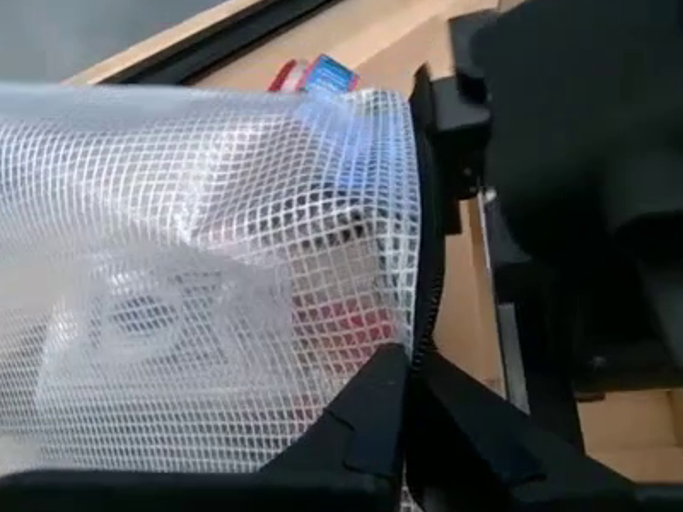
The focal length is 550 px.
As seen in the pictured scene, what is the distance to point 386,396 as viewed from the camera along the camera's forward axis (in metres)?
0.080

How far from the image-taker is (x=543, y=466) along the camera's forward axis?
60 millimetres

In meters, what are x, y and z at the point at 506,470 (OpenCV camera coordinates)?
(0.018, 0.024, 0.059)

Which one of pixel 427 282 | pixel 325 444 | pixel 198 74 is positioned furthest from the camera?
pixel 198 74

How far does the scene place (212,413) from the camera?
0.472 ft

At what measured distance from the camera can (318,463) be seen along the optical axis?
61 millimetres

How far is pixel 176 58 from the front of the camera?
0.370 meters

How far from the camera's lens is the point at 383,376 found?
3.50 inches

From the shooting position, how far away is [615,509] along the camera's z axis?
0.036 meters

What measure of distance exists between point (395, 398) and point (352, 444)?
16mm

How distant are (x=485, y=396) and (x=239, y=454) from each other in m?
0.082

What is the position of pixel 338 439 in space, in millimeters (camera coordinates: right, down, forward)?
(0, 23, 67)

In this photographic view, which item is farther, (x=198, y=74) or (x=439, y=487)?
(x=198, y=74)

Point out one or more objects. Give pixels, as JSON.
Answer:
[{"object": "mesh bag", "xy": [142, 292]}]

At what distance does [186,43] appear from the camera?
0.376 metres

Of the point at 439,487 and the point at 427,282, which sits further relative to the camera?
the point at 427,282

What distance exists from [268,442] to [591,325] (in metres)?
0.087

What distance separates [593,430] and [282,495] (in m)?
0.395
